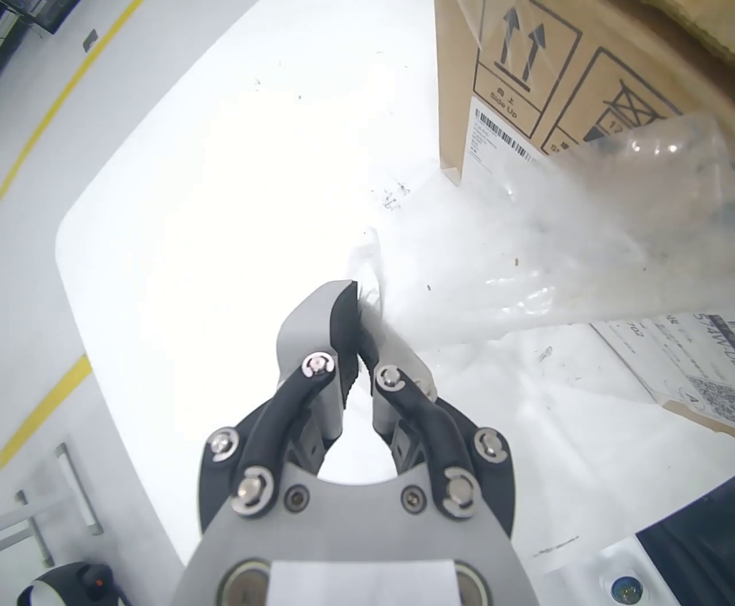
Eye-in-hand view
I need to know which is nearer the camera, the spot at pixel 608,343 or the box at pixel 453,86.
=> box at pixel 453,86
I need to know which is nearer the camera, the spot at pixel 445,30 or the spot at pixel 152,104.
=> spot at pixel 445,30
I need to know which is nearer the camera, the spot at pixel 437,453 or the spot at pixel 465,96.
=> spot at pixel 437,453
